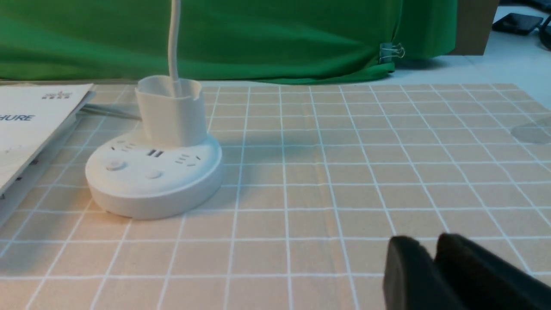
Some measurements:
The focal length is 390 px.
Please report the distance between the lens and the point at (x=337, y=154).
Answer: 17.9 inches
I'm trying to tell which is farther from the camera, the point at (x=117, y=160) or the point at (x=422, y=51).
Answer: the point at (x=422, y=51)
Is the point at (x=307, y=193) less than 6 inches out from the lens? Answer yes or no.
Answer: no
